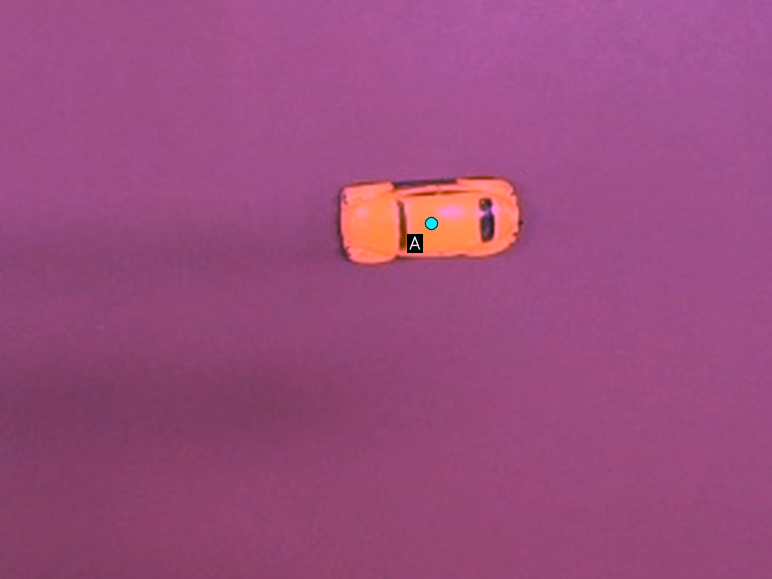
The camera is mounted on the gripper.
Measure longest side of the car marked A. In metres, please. 0.10
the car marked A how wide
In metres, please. 0.04
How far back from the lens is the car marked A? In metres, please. 0.59
